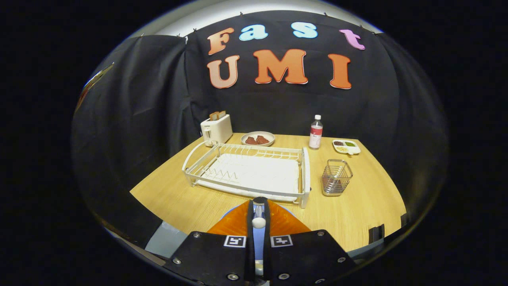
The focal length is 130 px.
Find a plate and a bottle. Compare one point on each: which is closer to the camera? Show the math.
Plate: pixel (270, 137), depth ≈ 75.4 cm
Bottle: pixel (316, 126), depth ≈ 56.0 cm
Comparison: 56.0 < 75.4
Answer: bottle
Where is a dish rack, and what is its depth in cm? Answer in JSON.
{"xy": [249, 171], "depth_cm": 48.4}
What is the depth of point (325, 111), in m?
0.720
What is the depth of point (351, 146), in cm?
58.2
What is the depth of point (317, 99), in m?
0.701
